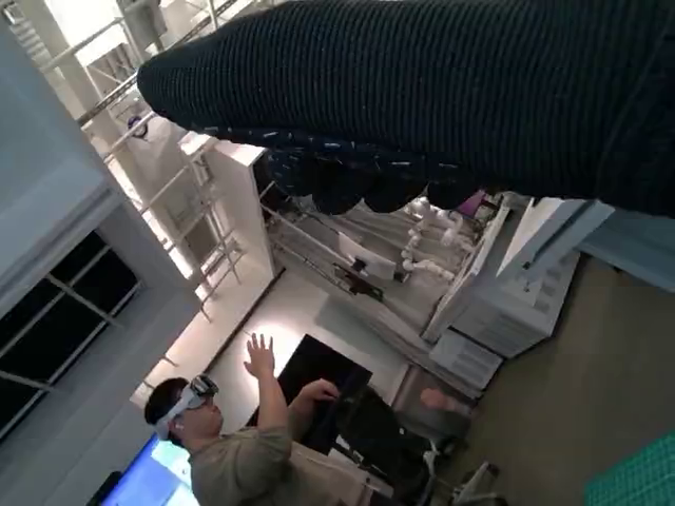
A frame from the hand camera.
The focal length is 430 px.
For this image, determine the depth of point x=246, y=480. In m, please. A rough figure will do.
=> I'd say 1.06 m.
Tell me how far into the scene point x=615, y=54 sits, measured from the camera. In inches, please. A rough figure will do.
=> 2 in from the camera.
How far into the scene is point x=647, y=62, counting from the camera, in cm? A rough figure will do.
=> Roughly 6 cm.
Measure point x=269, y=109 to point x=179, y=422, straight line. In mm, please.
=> I'd say 1319 mm.
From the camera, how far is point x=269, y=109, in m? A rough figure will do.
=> Its depth is about 0.08 m.
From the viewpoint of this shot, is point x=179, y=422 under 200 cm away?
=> yes
